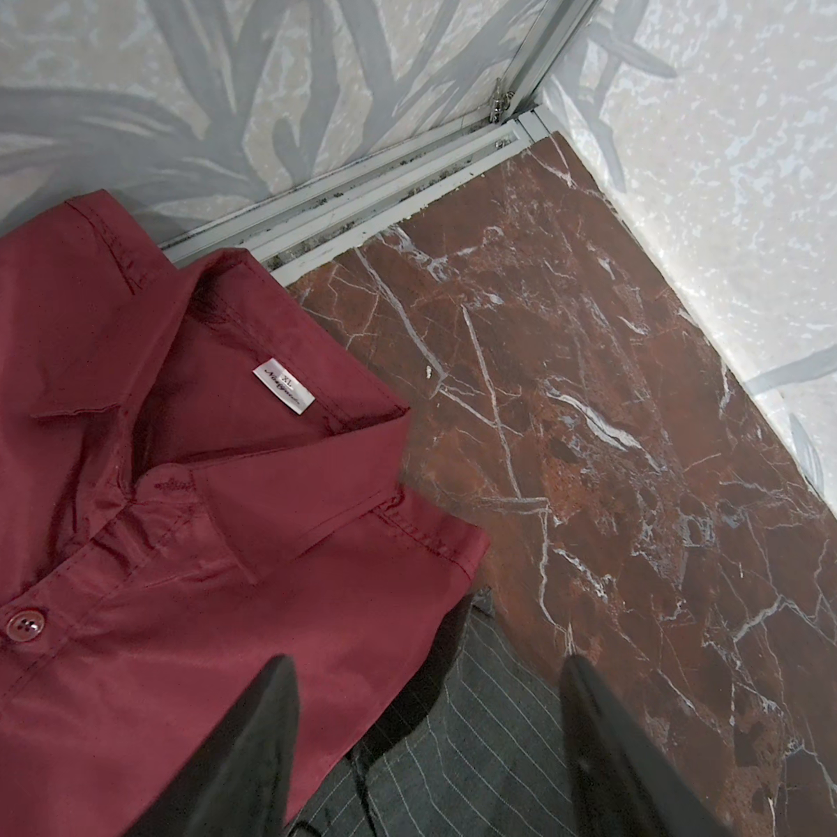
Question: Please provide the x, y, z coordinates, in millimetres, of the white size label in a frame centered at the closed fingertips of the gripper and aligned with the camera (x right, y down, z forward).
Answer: -85, -73, 162

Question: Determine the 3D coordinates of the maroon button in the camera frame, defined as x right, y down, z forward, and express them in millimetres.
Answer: -157, 76, 182

